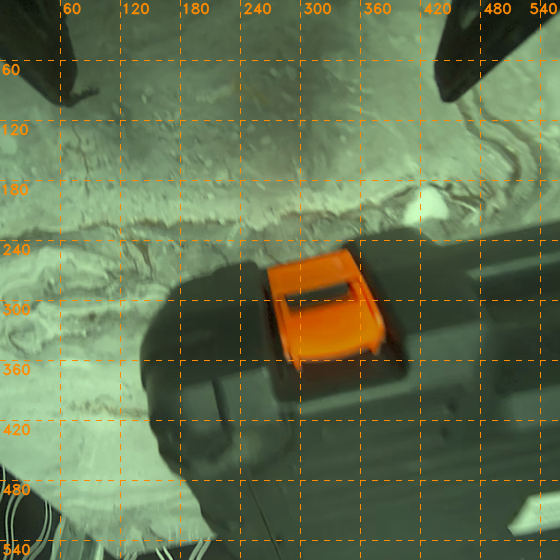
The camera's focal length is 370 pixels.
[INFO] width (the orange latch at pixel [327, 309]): 3.7 cm
